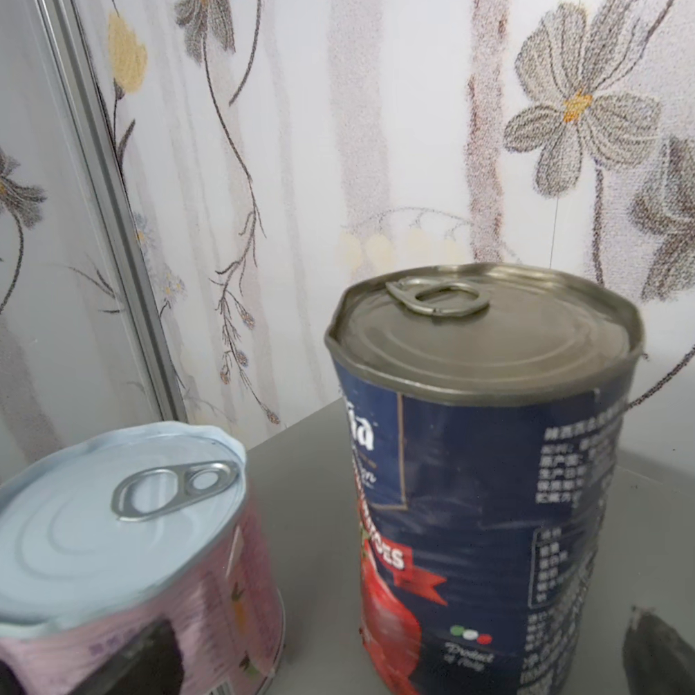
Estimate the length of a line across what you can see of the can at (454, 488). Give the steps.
True size ≈ 6.0 cm
Endpoints: (355, 466), (602, 521)
Apparent size = √((602 - 355)² + (521 - 466)²) = 253 px
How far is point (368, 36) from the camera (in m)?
0.351
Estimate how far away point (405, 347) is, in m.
0.102
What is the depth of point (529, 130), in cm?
30.8
